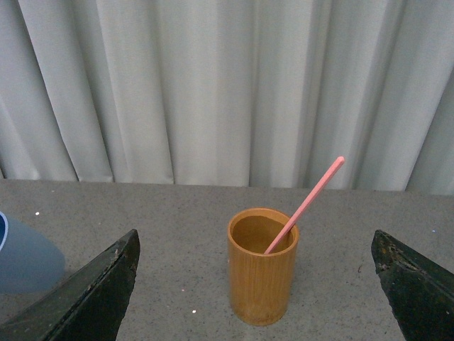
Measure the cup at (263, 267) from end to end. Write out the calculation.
Real span ≈ 14.8 cm
Endpoints: (263, 208), (263, 325)
Apparent span = 325 − 208 = 117 px
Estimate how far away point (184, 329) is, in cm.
35.8
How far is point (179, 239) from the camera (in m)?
0.495
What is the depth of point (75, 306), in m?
0.065
